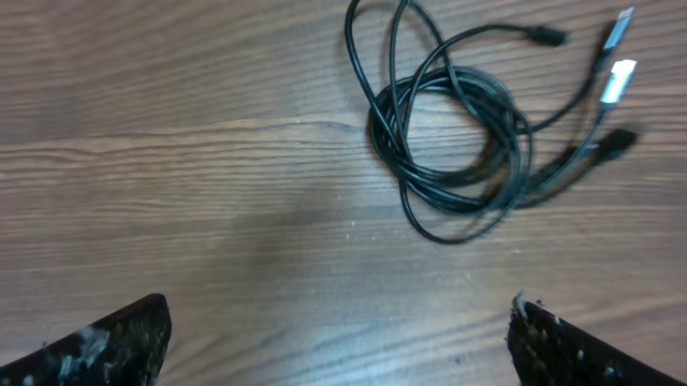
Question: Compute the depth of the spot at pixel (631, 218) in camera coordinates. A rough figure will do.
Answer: Roughly 11 inches.

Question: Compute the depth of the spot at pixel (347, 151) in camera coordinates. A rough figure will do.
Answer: Roughly 10 inches.

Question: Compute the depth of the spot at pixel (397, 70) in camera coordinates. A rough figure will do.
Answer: Roughly 10 inches.

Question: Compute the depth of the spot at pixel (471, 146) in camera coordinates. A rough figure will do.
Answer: Roughly 10 inches.

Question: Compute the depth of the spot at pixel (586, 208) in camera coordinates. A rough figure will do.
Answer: Roughly 11 inches.

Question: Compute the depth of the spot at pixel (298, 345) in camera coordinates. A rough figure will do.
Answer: Roughly 11 inches.

